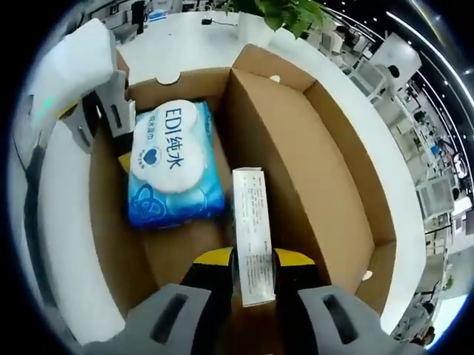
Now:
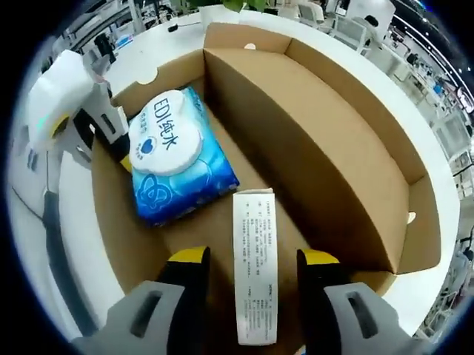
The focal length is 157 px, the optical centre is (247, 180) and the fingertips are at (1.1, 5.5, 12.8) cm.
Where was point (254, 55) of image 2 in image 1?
[276, 88]
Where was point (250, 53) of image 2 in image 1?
[273, 86]
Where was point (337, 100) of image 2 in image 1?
[333, 150]
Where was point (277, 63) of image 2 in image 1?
[293, 104]
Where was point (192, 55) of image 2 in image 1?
[218, 72]
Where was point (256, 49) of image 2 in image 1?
[280, 82]
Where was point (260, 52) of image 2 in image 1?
[282, 86]
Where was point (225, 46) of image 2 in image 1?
[252, 72]
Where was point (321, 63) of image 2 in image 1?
[334, 114]
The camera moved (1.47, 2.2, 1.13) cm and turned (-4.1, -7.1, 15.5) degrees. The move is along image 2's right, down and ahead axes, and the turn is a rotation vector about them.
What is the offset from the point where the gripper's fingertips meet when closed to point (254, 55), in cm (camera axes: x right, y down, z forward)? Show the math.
In image 1: (276, 88)
Lens distortion: too large to triangulate
Depth: about 15.2 cm
Right of the camera: about 0.9 cm
Down from the camera: about -16.1 cm
Offset = (right, down, depth) - fingertips = (0.9, -16.1, 15.2) - (1.1, 5.5, 12.8) = (-0.2, -21.6, 2.4) cm
Between the fingers? no
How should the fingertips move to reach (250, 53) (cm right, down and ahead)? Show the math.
In image 1: (273, 86)
Lens distortion: too large to triangulate
Depth: about 15.1 cm
Right of the camera: about 0.4 cm
Down from the camera: about -16.3 cm
Offset = (right, down, depth) - fingertips = (0.4, -16.3, 15.1) - (1.1, 5.5, 12.8) = (-0.7, -21.8, 2.3) cm
Between the fingers? no
